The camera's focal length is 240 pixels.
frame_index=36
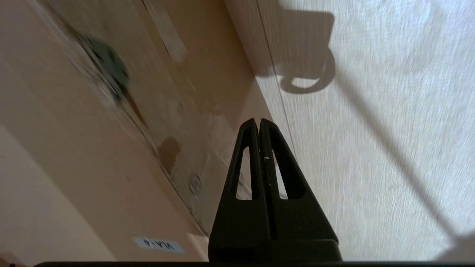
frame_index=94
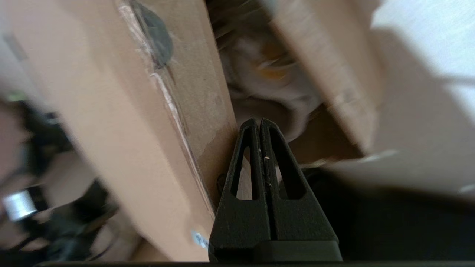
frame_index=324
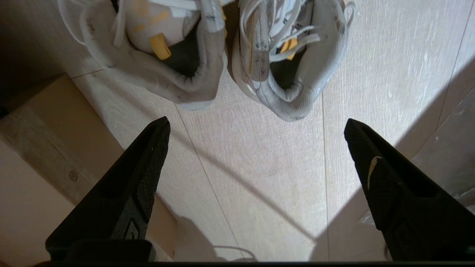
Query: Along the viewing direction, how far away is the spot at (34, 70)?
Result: Approximately 28.9 cm.
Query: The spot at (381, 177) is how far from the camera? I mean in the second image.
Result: Approximately 40.8 cm.
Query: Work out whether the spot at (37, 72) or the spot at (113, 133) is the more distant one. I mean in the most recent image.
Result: The spot at (113, 133).
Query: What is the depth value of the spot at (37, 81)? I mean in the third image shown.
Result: Approximately 29.5 cm.
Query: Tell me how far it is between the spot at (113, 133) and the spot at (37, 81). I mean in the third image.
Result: Approximately 10.8 cm.
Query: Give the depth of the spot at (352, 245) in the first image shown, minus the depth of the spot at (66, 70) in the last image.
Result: 8.9 cm.
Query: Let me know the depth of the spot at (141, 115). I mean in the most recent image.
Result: Approximately 33.6 cm.
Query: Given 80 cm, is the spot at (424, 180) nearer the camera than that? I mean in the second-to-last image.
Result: Yes.
